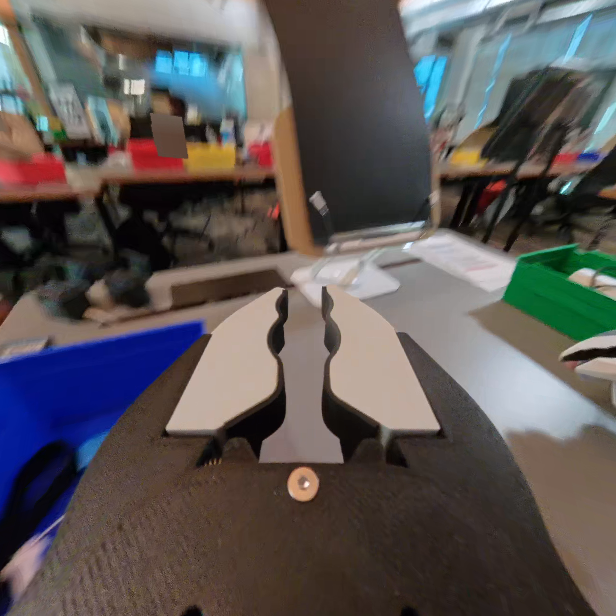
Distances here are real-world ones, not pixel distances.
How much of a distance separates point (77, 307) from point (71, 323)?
3.5cm

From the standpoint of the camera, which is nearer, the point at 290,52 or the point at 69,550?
the point at 69,550

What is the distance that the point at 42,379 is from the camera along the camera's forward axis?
288 millimetres

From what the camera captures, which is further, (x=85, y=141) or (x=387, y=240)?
(x=85, y=141)

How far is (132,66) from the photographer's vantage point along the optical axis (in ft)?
15.144

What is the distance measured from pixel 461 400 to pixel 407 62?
0.654 m

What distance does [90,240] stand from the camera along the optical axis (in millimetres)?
2394

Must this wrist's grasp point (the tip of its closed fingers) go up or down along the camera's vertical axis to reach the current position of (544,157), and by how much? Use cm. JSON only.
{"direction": "up", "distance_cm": 71.6}

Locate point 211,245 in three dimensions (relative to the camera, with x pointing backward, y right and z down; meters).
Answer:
(-2.449, -0.917, -0.594)

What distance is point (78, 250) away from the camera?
2041 millimetres

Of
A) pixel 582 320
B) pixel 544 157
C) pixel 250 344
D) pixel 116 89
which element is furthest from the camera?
pixel 116 89

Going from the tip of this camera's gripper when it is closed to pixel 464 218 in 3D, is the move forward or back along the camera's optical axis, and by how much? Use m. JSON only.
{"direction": "forward", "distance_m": 3.135}

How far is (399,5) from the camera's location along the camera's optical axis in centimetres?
48.4

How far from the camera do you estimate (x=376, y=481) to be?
0.165 feet

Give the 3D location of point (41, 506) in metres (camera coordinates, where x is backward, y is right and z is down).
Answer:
(-0.238, -0.246, 0.183)

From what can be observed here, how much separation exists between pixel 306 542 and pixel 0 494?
1.200ft

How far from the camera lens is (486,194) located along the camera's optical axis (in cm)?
341.4

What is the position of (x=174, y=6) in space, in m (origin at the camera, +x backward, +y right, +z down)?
(-4.734, -2.448, -5.521)

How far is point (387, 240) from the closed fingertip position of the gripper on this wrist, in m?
0.387

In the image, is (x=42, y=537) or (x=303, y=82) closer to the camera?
(x=42, y=537)

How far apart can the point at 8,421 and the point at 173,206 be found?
2154mm

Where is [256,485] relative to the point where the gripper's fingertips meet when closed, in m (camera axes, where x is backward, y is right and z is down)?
(0.095, -0.009, 0.043)

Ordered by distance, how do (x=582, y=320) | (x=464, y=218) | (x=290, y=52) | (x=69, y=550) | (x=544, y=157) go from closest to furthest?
(x=69, y=550) → (x=290, y=52) → (x=582, y=320) → (x=544, y=157) → (x=464, y=218)

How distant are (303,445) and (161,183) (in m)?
1.839

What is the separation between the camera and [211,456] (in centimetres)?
6.2

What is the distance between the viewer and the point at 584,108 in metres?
1.135

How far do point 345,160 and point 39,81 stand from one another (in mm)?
7067
